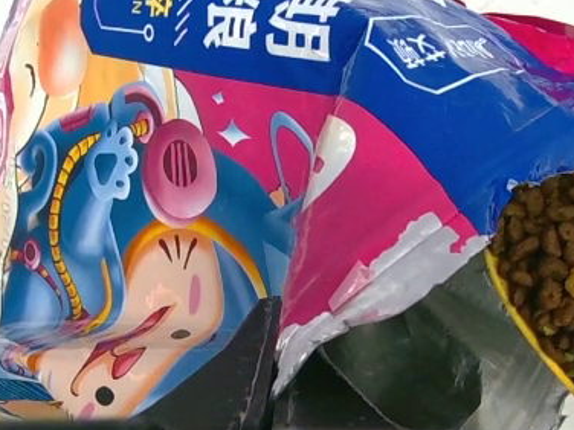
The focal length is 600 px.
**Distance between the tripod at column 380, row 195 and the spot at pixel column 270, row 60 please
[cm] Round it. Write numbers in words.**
Not in frame

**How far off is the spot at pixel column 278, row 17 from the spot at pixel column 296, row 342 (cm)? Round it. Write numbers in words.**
Eight centimetres

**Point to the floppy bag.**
column 202, row 104

